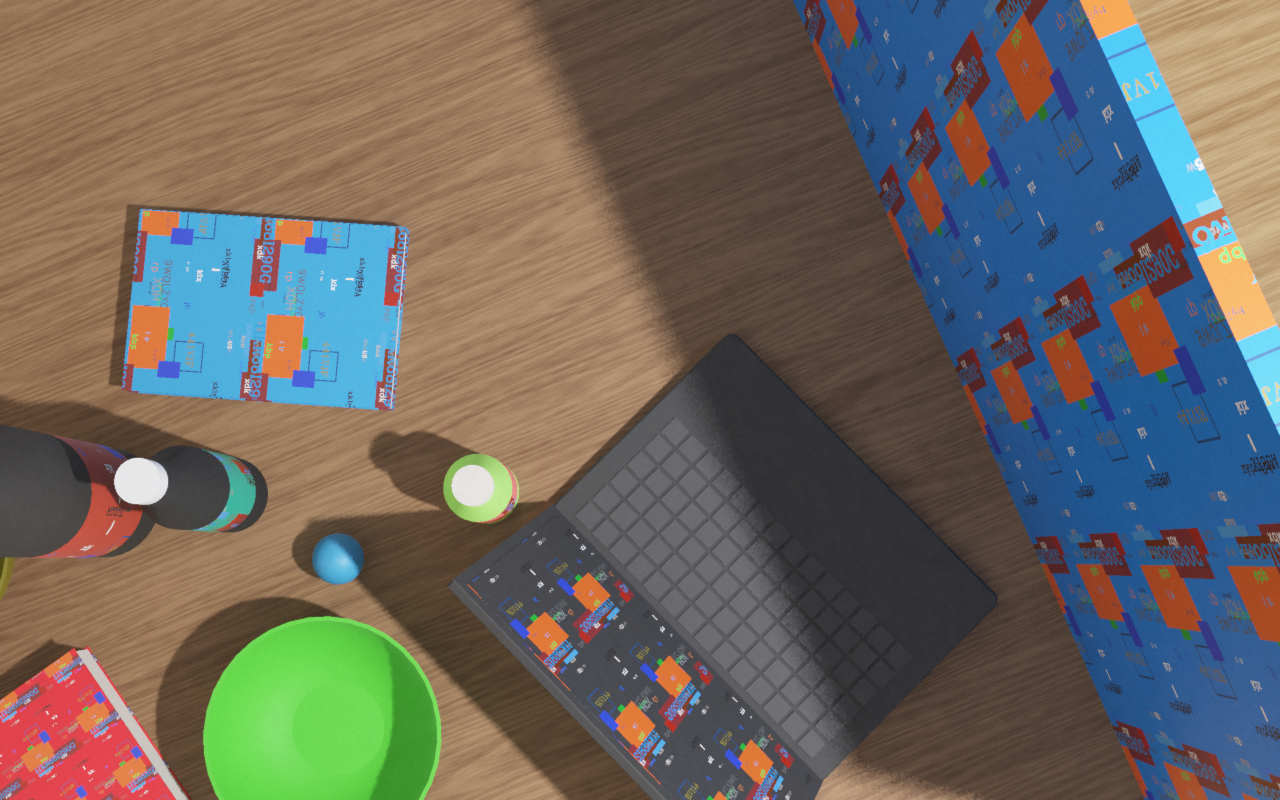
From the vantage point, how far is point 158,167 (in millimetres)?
1296

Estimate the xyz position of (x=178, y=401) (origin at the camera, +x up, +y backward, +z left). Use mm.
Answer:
(-1, -1277, 371)

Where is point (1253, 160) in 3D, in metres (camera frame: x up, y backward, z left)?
(0.336, -2.233, -0.861)

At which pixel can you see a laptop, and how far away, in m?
(727, 592), 1.245 m

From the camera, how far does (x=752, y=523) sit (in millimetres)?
1251

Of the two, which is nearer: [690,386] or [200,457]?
[200,457]

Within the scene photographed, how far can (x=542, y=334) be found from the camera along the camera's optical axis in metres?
1.280

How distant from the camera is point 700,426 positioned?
4.132 ft

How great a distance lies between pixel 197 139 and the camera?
4.258 feet

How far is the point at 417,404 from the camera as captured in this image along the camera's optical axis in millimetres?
1275

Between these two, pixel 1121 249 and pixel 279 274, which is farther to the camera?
pixel 279 274

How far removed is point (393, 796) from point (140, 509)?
0.294 meters

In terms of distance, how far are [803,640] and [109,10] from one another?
76.3cm

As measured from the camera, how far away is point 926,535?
1250 millimetres

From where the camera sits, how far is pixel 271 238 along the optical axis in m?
1.270

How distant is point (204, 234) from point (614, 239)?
0.328m

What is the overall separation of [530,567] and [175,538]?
308 mm

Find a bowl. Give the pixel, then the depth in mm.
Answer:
(322,717), 1247 mm

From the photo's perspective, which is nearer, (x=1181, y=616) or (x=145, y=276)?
(x=1181, y=616)
